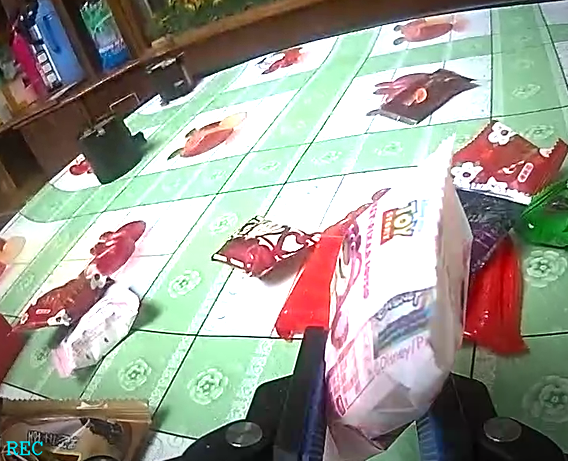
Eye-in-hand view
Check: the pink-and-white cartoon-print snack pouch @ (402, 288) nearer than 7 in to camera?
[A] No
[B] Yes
B
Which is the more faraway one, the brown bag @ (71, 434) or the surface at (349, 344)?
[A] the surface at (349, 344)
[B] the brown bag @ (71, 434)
B
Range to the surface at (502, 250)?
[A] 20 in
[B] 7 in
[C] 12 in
B
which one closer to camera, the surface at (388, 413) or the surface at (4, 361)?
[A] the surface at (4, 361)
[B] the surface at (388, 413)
B
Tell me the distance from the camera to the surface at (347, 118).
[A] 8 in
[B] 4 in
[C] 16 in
C
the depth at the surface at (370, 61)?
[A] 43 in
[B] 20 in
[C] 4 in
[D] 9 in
B
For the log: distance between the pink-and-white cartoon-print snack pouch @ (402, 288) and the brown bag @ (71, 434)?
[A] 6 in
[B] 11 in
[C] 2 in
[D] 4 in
A
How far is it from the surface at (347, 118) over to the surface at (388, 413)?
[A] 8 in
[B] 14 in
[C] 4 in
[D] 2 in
B
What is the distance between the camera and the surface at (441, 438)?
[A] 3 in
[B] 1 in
A
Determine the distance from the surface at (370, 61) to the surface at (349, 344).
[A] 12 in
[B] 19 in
B
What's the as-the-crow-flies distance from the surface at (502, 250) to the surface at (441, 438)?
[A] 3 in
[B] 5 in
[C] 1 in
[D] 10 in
B
